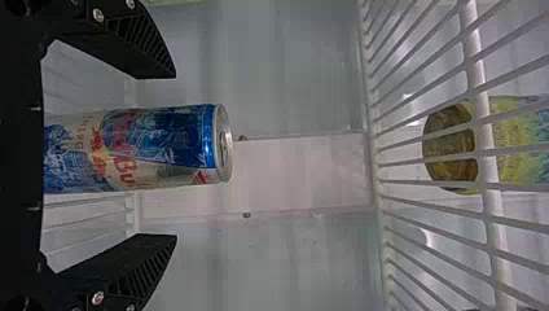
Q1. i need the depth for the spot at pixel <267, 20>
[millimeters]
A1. 351

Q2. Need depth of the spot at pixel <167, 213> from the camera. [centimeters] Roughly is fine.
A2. 32

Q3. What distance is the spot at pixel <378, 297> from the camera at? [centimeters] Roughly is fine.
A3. 32

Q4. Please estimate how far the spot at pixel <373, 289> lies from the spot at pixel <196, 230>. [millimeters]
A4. 220

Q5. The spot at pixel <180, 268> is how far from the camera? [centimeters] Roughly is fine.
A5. 33

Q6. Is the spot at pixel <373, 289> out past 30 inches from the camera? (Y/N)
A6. N

